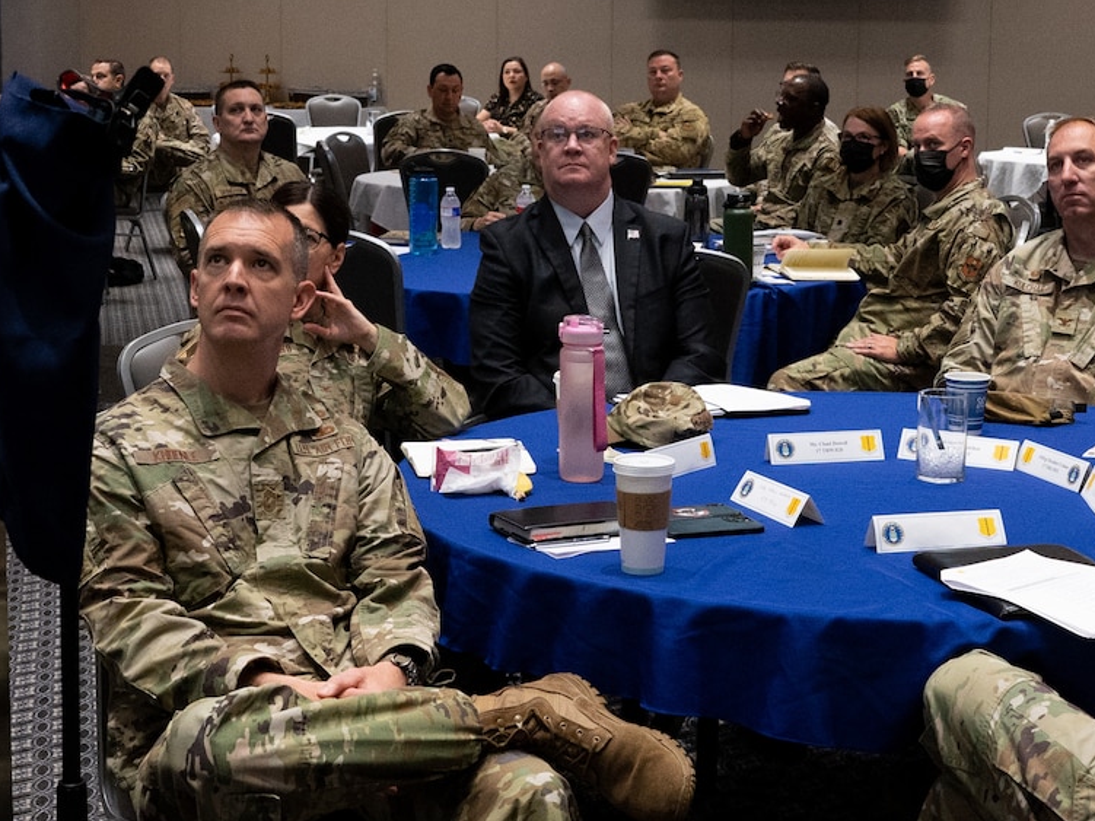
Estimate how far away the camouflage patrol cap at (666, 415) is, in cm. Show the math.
Opposite edges: (609, 430), (703, 400)
Actual size: about 18.5 cm
Size in the image = sqrt((703 - 609)^2 + (430 - 400)^2) = 99 px
Focal length: about 1900 px
Depth = focal length * actual size / size in the image = 1900 * 18.5 / 99 = 355.1 cm
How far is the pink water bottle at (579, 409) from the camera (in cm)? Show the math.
Opposite edges: (580, 314), (584, 483)
Actual size: about 29.2 cm
Size in the image = sqrt((584 - 580)^2 + (483 - 314)^2) = 169 px
Depth = focal length * actual size / size in the image = 1900 * 29.2 / 169 = 328.3 cm
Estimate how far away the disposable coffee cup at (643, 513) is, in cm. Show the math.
Opposite edges: (643, 452), (643, 575)
Actual size: about 18.2 cm
Size in the image = 575 - 452 = 123 px
Depth = focal length * actual size / size in the image = 1900 * 18.2 / 123 = 281.1 cm
